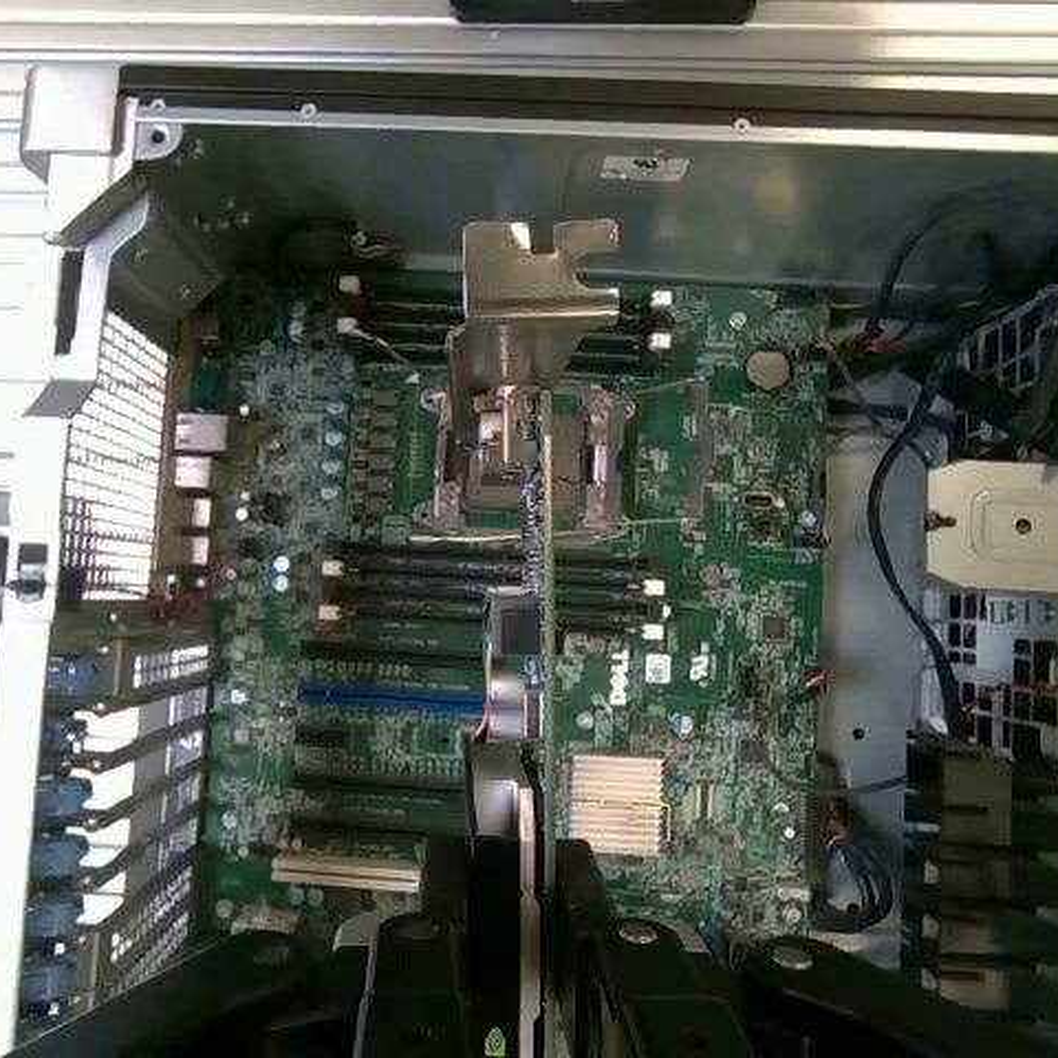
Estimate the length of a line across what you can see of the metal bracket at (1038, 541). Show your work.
Real span: about 4.7 cm
Edges: (1036, 592), (1043, 466)
Span in pixels = sqrt((1043 - 1036)^2 + (592 - 466)^2) = 126 px
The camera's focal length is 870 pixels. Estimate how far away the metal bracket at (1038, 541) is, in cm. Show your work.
Distance = focal length * real span / span in pixels = 870 * 4.7 / 126 = 32.5 cm
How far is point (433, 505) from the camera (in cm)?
41.3
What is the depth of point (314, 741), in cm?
41.0
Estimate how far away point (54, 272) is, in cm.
29.3
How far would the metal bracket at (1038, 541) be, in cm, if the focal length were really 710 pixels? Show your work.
Distance = focal length * real span / span in pixels = 710 * 4.7 / 126 = 26.5 cm
